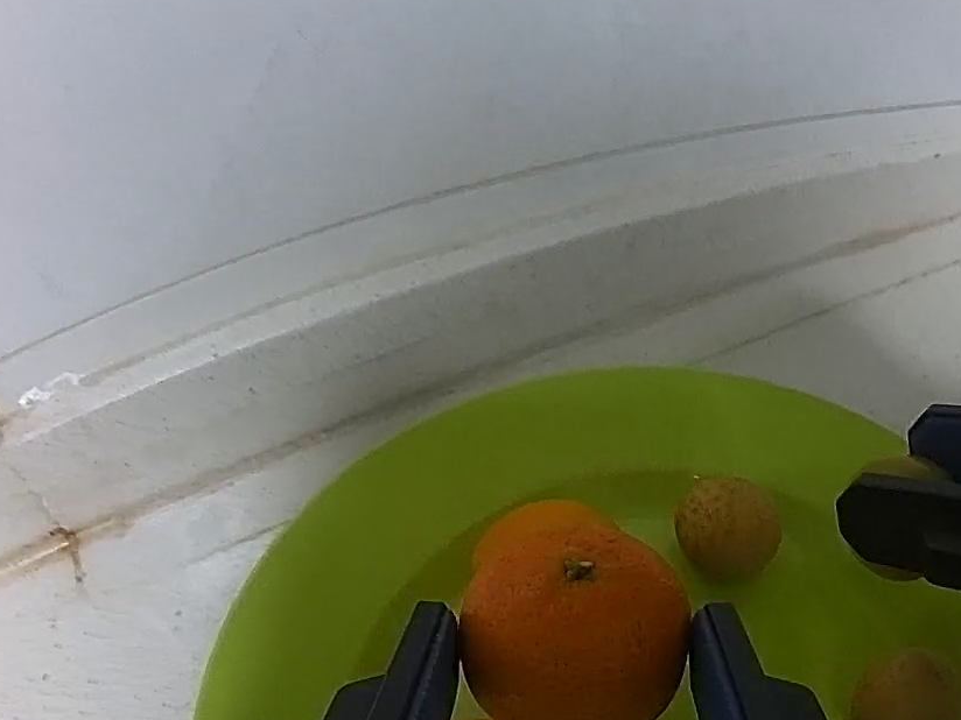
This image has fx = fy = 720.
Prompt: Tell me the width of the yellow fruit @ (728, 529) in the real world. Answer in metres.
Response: around 0.027 metres

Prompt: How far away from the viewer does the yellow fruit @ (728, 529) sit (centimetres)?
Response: around 17.3 centimetres

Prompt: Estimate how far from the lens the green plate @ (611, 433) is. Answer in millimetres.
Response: around 205 millimetres

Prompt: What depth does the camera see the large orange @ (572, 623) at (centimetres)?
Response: around 10.8 centimetres

